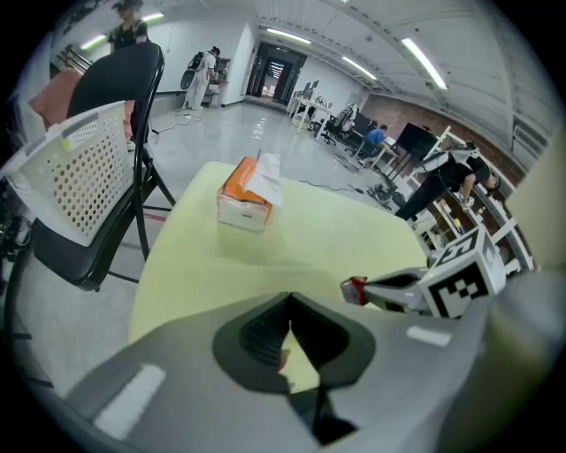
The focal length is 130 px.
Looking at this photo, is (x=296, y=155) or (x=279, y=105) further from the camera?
(x=279, y=105)

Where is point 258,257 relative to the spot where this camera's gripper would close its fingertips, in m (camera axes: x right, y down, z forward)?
(-0.058, 0.003, 0.116)

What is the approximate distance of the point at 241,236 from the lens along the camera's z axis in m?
0.238

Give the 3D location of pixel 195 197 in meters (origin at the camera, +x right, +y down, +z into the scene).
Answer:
(-0.198, -0.060, 0.249)

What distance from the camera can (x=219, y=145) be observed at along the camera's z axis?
4.180 feet

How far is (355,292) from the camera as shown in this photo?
20.4 cm

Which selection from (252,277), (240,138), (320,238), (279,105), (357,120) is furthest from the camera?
(279,105)

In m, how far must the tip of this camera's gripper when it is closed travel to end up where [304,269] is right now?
0.139

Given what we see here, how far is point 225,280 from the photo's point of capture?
18.4 centimetres

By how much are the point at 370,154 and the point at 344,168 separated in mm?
669

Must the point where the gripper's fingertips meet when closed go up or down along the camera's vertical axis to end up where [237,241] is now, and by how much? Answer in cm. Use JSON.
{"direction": "up", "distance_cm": 2.4}

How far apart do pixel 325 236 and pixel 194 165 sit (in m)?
1.211

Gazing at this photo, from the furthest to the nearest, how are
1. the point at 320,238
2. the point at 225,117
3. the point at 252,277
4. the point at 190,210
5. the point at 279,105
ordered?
the point at 279,105 > the point at 225,117 > the point at 320,238 > the point at 190,210 > the point at 252,277

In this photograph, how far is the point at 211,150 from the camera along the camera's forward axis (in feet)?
3.791

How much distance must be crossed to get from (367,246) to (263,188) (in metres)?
0.327

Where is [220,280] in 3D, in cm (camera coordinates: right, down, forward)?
(-10.1, 8.4, 18.1)

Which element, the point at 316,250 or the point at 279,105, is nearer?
the point at 316,250

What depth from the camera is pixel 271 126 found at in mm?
2360

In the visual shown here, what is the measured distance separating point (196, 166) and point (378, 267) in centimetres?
134.6

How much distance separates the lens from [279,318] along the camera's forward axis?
0.076 m

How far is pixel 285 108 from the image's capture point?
437.1 cm

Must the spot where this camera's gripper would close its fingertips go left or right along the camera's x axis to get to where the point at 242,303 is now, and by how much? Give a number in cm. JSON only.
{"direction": "left", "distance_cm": 3.7}

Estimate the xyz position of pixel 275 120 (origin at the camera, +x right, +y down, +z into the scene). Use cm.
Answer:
(-30.2, -263.5, 282.5)

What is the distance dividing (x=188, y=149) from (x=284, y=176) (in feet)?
3.372

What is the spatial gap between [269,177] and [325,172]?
5.331 ft

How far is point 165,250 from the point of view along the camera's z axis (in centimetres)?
17.0

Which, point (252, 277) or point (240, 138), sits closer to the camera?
point (252, 277)
